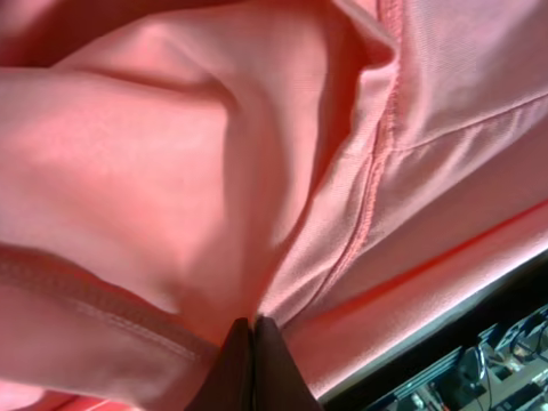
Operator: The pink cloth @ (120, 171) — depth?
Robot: 11.0cm.
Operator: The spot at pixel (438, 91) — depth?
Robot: 14.4cm.
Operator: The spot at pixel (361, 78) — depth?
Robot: 12.4cm.
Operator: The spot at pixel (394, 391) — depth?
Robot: 35.5cm.
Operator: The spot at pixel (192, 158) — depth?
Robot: 11.7cm.
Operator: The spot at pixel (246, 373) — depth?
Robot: 6.7cm.
